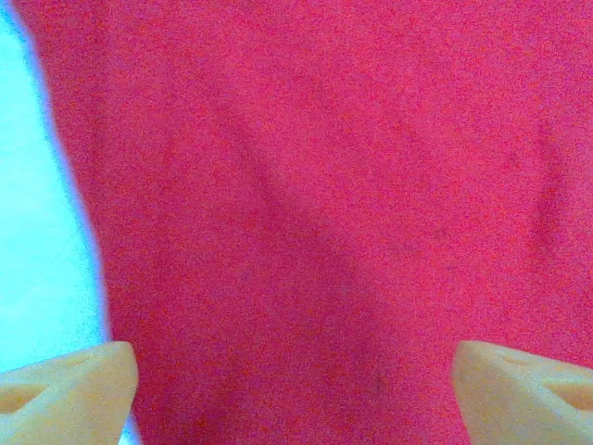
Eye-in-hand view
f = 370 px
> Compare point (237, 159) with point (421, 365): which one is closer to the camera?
Point (237, 159).
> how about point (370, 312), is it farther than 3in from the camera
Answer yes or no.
Yes.
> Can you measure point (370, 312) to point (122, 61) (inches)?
4.9in.
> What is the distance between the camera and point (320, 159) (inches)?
5.3in.
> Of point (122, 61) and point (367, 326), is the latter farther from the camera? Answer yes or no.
Yes.
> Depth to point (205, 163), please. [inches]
4.9in.
